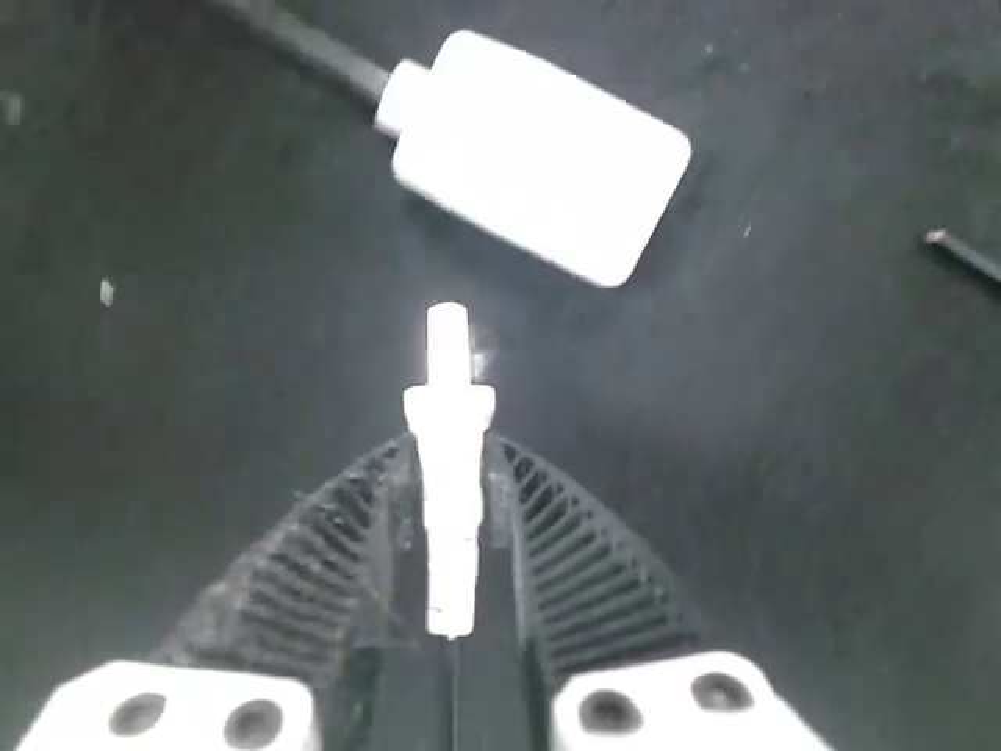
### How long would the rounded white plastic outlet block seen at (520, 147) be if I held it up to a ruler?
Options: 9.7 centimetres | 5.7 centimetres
5.7 centimetres

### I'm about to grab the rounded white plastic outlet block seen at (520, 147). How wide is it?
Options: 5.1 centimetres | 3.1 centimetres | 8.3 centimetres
3.1 centimetres

